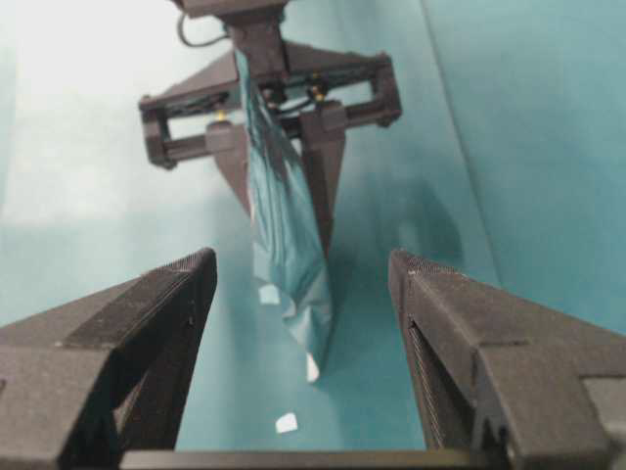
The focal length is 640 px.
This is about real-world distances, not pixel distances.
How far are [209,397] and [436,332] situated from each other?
0.978 ft

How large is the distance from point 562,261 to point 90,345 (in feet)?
1.268

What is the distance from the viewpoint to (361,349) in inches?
15.79

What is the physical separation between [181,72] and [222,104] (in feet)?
0.458

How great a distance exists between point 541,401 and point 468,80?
44.9 centimetres

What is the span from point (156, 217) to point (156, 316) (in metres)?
0.345

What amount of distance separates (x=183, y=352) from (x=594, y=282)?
353 mm

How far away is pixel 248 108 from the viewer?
0.258 meters

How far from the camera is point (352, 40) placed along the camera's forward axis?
1.683 ft

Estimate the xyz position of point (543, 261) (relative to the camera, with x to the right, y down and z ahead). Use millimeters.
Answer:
(156, 12, 423)

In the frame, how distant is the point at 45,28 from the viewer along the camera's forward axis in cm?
52.8

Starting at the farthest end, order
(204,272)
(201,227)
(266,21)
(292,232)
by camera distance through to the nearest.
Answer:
(201,227), (266,21), (292,232), (204,272)

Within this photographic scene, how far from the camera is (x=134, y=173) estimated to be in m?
0.463

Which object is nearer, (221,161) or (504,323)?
(504,323)

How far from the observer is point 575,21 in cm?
51.4

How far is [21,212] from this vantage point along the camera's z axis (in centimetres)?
45.1

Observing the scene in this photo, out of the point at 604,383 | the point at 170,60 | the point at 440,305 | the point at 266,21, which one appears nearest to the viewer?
the point at 604,383

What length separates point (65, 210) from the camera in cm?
45.2

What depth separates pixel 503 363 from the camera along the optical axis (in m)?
0.086

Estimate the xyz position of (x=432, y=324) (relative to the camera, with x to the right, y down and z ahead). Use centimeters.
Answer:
(2.3, 1.5, 11.8)

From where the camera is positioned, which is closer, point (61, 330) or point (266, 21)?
point (61, 330)

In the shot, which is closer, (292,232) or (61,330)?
(61,330)

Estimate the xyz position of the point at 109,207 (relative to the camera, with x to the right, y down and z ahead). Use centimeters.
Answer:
(-14.2, -2.7, 45.2)
